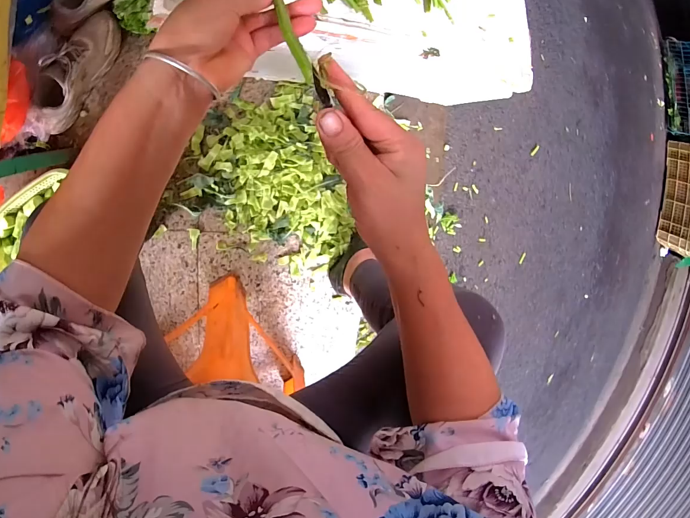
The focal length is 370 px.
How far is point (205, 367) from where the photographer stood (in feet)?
1.601

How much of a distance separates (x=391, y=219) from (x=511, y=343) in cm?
133.0

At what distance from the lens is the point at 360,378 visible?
0.410 meters

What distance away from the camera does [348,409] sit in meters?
0.396

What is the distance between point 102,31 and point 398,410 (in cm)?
77.9

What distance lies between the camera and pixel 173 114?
0.659ft

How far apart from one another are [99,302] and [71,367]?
54mm

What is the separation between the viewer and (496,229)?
3.800 feet

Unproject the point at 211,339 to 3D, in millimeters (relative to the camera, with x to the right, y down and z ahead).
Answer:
(-207, 127, 535)

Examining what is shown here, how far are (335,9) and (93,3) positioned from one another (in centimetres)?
45.3

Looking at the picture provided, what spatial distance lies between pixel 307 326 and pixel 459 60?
621mm

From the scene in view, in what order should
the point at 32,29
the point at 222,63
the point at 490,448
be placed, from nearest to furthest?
the point at 222,63 → the point at 490,448 → the point at 32,29

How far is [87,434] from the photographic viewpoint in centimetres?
15.1

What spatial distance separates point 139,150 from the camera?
0.632 feet

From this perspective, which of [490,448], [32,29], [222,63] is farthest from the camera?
[32,29]

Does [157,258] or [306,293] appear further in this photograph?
[306,293]

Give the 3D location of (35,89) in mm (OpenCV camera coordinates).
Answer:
(-528, -332, 427)

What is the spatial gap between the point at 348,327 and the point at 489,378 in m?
0.558

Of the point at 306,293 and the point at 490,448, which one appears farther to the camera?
the point at 306,293

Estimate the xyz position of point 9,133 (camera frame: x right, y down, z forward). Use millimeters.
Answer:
(-529, -229, 383)

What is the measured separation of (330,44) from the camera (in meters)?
0.449

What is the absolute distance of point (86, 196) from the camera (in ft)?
0.591
